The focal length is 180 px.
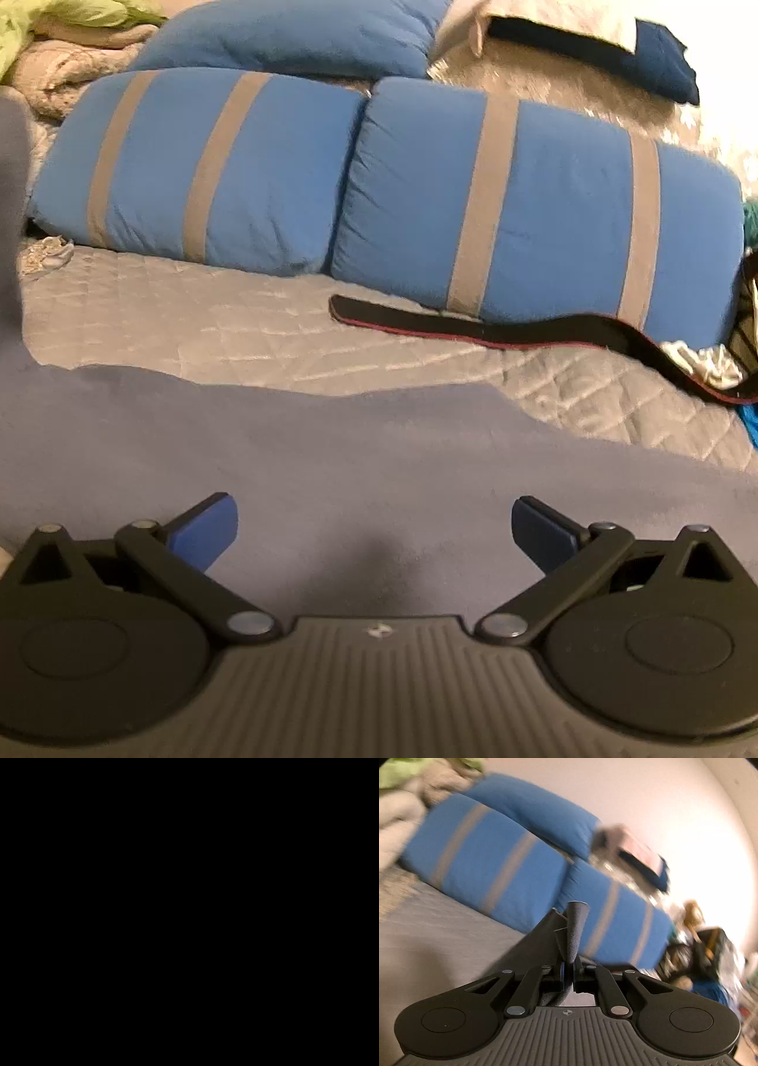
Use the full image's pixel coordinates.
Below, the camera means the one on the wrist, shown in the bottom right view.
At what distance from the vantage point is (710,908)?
1087mm

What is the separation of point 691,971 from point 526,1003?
90.9 centimetres

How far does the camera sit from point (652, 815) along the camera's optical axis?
0.844 metres

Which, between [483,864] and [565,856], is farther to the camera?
[565,856]

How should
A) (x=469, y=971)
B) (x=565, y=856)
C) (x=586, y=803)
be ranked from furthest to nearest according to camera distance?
(x=586, y=803), (x=565, y=856), (x=469, y=971)

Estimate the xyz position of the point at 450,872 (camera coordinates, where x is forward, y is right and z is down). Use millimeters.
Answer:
(448, -360, -138)

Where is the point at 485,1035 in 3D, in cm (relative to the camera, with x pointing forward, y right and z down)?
(4.4, -2.7, 3.9)

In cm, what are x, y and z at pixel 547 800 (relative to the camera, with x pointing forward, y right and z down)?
(62.3, -8.1, -49.2)

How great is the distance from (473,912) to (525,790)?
0.546 meters

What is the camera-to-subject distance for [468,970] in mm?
303

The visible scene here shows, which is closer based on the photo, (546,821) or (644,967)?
(546,821)

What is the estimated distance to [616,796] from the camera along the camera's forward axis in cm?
80.0

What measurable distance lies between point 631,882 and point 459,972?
77.6 cm

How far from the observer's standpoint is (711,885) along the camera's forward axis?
1.023m

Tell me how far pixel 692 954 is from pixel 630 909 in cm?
44.0

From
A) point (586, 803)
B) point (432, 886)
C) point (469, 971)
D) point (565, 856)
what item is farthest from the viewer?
point (586, 803)

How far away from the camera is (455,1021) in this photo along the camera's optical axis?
0.155ft

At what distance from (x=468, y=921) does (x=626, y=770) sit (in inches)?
44.86

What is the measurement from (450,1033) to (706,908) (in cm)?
155.0

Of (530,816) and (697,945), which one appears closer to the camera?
(530,816)

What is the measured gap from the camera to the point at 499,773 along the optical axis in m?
0.595

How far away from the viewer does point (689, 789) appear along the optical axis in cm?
77.2

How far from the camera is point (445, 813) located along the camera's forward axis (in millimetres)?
403
